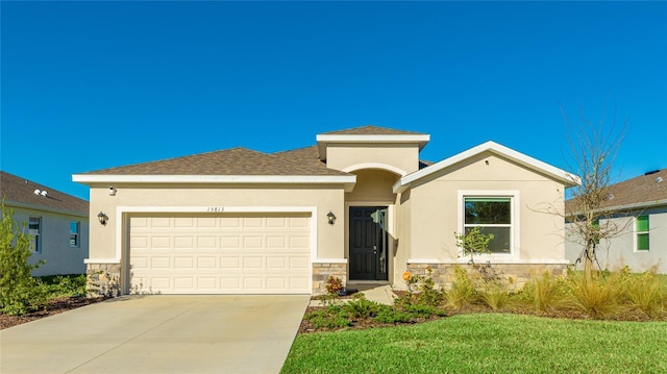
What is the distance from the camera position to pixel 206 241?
11836 mm

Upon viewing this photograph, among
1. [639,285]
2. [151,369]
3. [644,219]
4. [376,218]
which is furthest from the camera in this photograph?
[644,219]

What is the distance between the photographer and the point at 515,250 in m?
11.9

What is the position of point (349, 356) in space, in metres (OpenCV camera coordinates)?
(0.20, 2.09, 5.80)

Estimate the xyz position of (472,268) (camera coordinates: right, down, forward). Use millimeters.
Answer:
(3449, 2015, 11711)

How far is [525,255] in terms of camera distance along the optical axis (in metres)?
11.9

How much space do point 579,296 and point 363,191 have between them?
733cm

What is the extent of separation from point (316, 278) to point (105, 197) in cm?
561

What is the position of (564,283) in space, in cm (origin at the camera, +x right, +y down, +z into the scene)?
(457, 192, 936)

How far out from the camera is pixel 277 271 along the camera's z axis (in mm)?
11828

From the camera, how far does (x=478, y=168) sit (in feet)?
39.6

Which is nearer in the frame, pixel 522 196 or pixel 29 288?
pixel 29 288

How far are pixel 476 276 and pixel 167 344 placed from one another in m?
7.65

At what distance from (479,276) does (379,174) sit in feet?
14.8

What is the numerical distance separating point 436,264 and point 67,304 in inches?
338

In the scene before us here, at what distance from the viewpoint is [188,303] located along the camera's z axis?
10445 mm

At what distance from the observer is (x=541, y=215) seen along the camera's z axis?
12008 millimetres

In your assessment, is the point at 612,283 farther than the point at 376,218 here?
No

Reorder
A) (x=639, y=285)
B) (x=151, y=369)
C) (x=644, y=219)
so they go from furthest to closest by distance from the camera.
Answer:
(x=644, y=219)
(x=639, y=285)
(x=151, y=369)

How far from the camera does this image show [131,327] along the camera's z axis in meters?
7.97

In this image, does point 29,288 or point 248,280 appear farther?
point 248,280

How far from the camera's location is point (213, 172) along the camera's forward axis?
39.0ft

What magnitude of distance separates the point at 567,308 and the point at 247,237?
7290 millimetres
